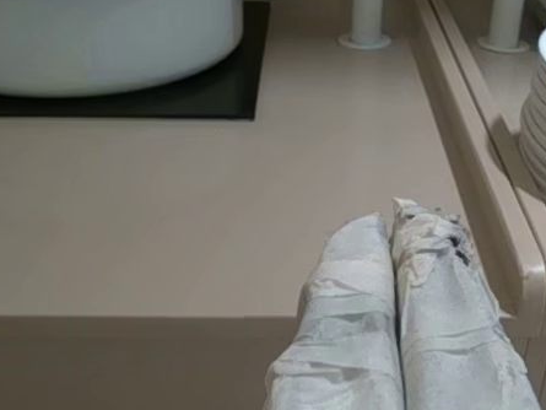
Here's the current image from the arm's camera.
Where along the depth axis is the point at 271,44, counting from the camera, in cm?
81.3
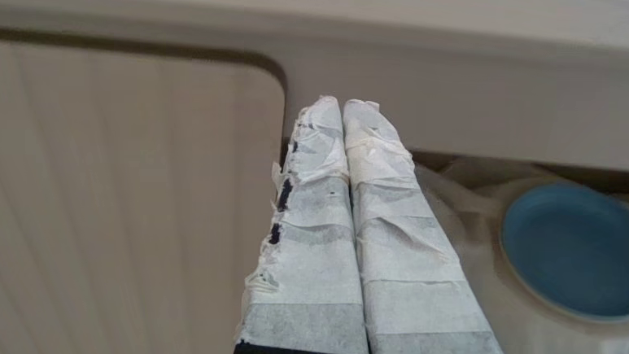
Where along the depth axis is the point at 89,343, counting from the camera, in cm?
55.2
